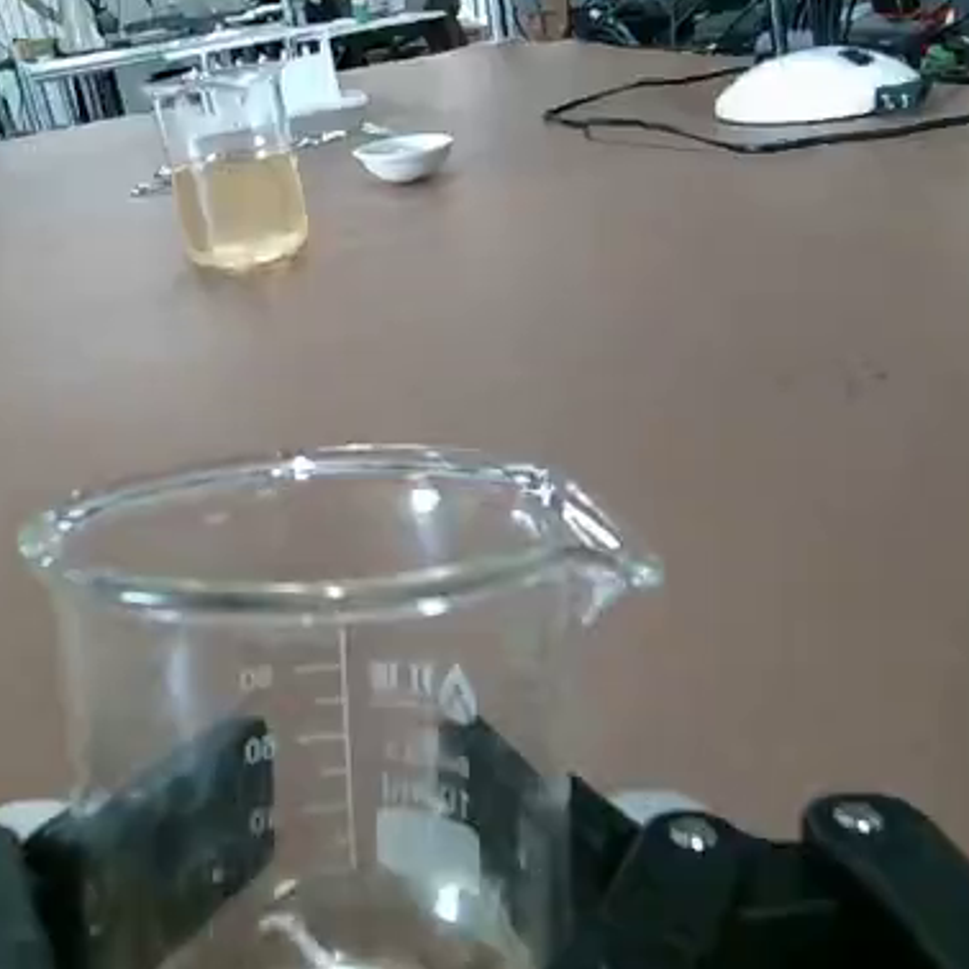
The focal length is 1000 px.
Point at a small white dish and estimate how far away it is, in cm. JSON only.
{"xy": [403, 160], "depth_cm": 66.6}
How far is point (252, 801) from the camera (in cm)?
11.3
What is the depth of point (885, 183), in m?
0.494
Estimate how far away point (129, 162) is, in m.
1.058
